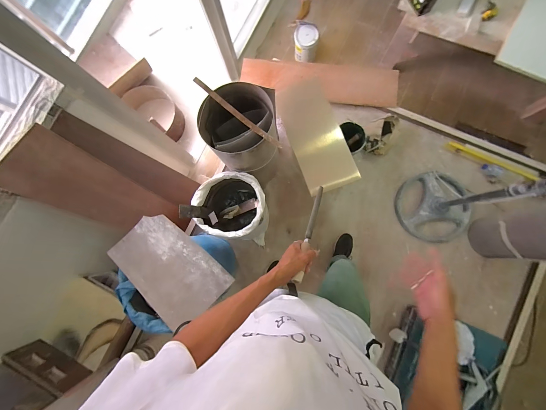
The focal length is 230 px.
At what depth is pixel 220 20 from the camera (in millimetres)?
1487

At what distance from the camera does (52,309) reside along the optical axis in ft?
3.571

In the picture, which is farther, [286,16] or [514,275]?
[286,16]

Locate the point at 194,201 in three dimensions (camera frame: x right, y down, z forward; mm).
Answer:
(-353, -16, 1033)

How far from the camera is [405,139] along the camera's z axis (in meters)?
1.346

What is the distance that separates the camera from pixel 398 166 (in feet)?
4.382

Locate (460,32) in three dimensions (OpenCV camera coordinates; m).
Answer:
(1.098, -1.012, 1.350)

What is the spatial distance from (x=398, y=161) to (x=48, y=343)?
2040 millimetres

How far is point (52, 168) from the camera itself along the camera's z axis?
2.856ft

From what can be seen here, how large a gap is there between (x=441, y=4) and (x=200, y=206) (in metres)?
1.865

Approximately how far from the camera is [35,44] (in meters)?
0.746

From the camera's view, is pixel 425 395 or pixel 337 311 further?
pixel 337 311

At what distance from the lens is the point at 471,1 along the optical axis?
1.305 metres

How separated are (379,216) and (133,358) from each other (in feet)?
4.243

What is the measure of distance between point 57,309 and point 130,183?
2.254ft

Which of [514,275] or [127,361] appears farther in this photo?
[514,275]

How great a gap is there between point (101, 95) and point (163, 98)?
1269 mm

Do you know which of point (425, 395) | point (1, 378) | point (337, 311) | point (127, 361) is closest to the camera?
point (127, 361)

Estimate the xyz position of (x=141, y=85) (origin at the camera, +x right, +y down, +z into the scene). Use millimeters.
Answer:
(-1092, -991, 1920)

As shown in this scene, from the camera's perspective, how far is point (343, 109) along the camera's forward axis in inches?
56.71

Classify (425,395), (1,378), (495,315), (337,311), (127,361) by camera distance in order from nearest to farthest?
(127,361) < (425,395) < (337,311) < (1,378) < (495,315)

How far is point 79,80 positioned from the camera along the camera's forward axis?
0.888m

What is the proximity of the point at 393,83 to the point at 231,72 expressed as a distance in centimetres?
118.4
